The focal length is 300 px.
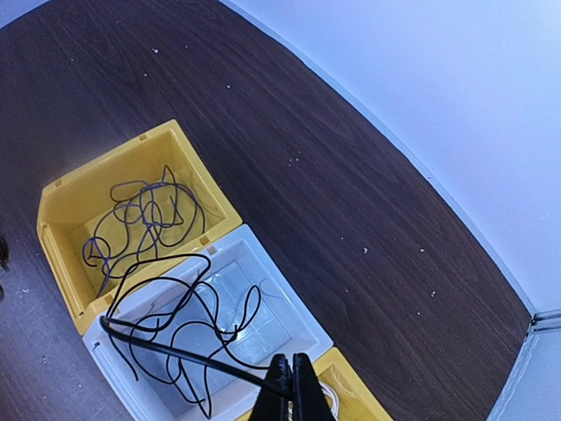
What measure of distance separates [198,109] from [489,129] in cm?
38.0

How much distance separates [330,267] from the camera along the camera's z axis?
322 mm

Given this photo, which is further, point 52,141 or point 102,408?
point 52,141

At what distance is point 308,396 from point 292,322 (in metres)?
0.165

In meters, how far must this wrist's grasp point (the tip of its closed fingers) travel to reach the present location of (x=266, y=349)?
0.199

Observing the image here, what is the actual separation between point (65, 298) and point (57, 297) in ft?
0.139

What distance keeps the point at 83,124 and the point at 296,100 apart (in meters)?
0.293

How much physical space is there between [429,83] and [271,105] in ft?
0.714

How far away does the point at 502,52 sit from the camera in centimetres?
24.2

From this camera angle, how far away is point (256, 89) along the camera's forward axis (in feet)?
1.289

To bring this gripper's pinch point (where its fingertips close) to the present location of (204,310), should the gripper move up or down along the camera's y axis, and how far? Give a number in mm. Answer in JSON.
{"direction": "down", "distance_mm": 44}

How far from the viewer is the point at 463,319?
0.337m

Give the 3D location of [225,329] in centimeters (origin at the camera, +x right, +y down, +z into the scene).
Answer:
(-5.7, 11.7, 27.0)

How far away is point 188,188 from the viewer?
0.307 m

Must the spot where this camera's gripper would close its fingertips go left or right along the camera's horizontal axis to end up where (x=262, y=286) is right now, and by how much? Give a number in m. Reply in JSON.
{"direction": "left", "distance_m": 0.020}

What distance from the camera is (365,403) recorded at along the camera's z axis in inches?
7.91

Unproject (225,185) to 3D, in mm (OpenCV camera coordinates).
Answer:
(-66, -26, 329)

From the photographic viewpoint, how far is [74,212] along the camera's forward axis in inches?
9.58

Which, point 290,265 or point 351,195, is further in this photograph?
point 351,195

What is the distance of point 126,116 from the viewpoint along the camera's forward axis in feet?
1.086

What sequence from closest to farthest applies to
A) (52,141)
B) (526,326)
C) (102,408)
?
(102,408) < (52,141) < (526,326)

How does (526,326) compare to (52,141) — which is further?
(526,326)

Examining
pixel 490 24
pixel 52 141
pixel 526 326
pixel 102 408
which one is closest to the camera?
pixel 102 408

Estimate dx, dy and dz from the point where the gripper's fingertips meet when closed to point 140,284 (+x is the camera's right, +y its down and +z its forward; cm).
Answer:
(-10.8, 0.2, 10.6)

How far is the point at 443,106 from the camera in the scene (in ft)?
1.136

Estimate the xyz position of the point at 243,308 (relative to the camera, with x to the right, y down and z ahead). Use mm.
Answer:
(-41, 98, 282)

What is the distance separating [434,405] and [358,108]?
43.3 cm
